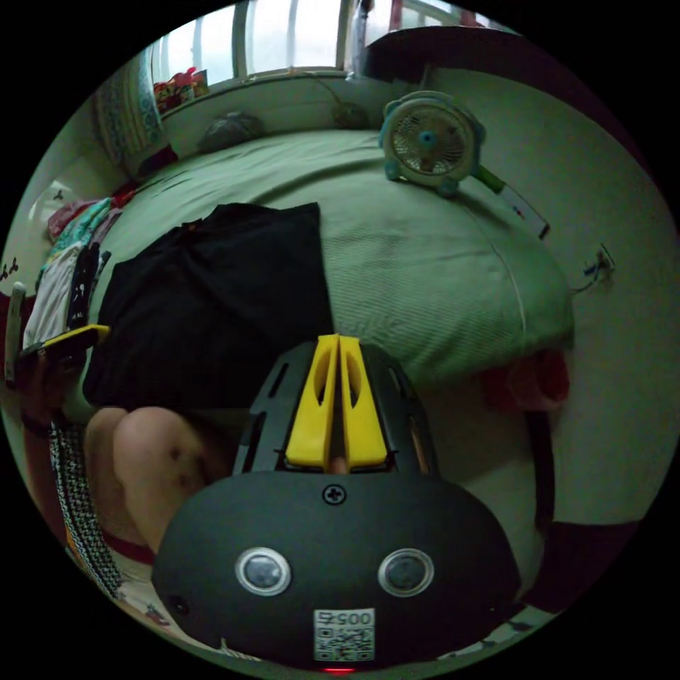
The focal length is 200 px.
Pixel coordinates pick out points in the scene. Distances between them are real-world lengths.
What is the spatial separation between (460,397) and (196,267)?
101.9 cm

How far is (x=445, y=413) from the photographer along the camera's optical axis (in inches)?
29.95

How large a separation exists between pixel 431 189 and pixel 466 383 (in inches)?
31.21

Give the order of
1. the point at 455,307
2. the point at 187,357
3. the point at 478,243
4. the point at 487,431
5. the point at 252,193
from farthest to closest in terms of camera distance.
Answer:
the point at 487,431 > the point at 252,193 > the point at 478,243 > the point at 455,307 > the point at 187,357

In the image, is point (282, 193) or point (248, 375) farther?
point (282, 193)

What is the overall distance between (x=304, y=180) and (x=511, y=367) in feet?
2.975

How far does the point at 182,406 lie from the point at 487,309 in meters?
0.545

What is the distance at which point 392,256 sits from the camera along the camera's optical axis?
1.108 feet

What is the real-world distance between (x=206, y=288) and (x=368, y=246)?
0.302m

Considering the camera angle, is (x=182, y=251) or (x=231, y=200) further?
(x=231, y=200)

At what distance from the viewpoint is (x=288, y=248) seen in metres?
0.315

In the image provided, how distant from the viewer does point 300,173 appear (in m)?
0.463

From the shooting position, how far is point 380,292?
0.999 feet

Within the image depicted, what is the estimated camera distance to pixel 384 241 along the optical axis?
1.142 ft

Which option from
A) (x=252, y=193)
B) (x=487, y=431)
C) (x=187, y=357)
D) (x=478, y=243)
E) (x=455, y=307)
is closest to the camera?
(x=187, y=357)

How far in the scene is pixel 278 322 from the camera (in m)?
0.272

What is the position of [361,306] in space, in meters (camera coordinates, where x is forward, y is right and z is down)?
(0.291, 0.029, -0.058)

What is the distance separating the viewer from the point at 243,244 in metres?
0.324

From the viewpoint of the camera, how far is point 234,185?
44.5 centimetres

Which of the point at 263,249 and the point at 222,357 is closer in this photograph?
the point at 222,357

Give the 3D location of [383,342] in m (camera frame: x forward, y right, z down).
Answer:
(0.283, 0.060, -0.005)

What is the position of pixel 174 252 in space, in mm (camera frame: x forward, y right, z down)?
(318, -370, -205)

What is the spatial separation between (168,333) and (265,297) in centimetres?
18.7
